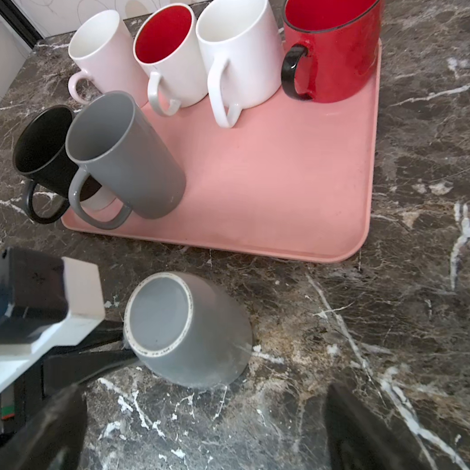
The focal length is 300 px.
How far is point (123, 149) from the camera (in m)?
0.268
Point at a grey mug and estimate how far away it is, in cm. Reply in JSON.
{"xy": [120, 152], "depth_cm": 26.8}
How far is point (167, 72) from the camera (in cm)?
35.8
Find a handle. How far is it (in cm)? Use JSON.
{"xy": [81, 176], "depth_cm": 28.4}
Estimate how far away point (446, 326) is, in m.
0.221
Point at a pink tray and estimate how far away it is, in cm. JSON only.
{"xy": [277, 196], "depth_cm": 31.1}
